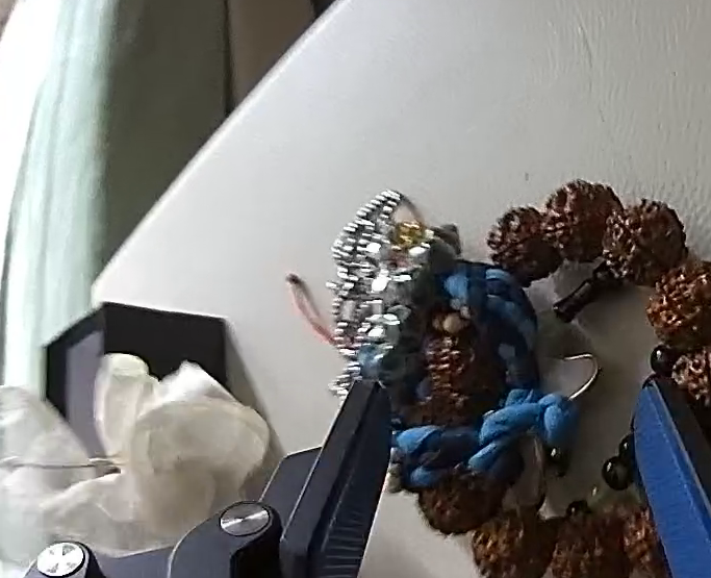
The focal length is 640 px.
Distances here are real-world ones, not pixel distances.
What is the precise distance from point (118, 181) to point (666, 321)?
0.485m

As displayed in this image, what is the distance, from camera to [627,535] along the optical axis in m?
0.114

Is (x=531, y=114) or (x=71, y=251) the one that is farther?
(x=71, y=251)

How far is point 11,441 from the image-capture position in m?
0.148

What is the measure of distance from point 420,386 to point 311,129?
0.142 metres

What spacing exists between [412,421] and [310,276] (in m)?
0.107

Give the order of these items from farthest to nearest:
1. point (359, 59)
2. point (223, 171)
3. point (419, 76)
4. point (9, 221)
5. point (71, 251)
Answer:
point (9, 221), point (71, 251), point (223, 171), point (359, 59), point (419, 76)

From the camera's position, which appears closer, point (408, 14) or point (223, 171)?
point (408, 14)

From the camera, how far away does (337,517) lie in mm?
85

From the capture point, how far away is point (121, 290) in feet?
1.257

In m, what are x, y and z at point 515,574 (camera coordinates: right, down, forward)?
(0.031, 0.062, 0.125)

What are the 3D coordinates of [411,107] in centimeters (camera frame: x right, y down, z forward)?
(1.8, -6.0, 20.6)

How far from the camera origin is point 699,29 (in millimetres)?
130

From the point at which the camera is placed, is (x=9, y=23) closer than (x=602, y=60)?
No

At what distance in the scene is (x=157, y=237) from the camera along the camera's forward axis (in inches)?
13.78

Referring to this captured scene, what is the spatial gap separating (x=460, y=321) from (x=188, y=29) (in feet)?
2.120

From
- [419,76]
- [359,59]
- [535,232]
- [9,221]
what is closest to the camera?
[535,232]

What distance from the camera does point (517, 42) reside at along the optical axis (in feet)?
0.573

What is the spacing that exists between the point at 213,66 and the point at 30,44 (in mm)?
578

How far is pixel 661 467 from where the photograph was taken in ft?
0.290

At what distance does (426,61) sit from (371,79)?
2.8 centimetres

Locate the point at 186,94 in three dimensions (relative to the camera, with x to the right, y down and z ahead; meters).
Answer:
(-0.178, -0.191, 0.619)

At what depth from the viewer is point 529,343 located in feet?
0.438
